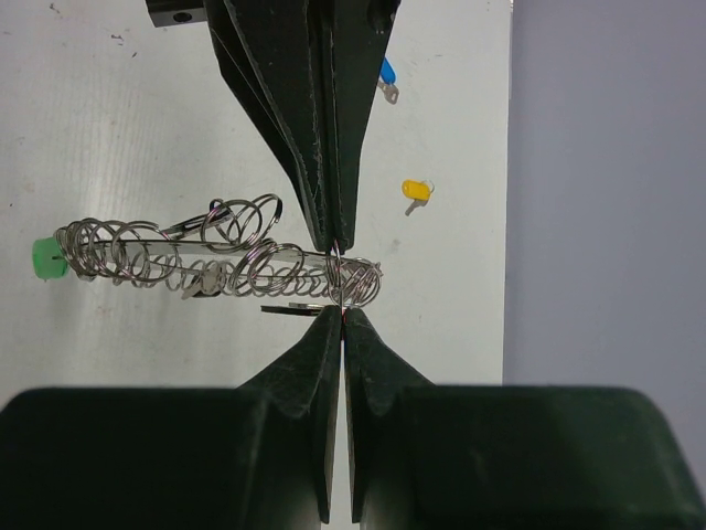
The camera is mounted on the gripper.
Prompt: Looking at this photo, what's the depth of the point at column 46, row 119?
Response: The depth is 31.0 cm.

Prompt: How distant is the point at column 183, row 77 from the point at column 296, row 403?
Response: Estimated: 38.4 cm.

Prompt: If you stretched a string from the point at column 257, row 346 straight to the point at column 669, row 129, how long would it be?
Response: 59.4 cm

Prompt: Which is farther away in this picture, the point at column 502, row 165 or the point at column 654, row 393?
Response: The point at column 502, row 165, I'd say.

Prompt: hey which is further back, the point at column 296, row 403 or the point at column 669, row 129
Response: The point at column 669, row 129 sits farther back.

Prompt: From this vantage point, how far off is the point at column 183, row 77?
Response: Approximately 37.7 cm.

Prompt: From where this photo was taken, how far away is the point at column 257, row 346?
Response: I'd say 41.0 cm.

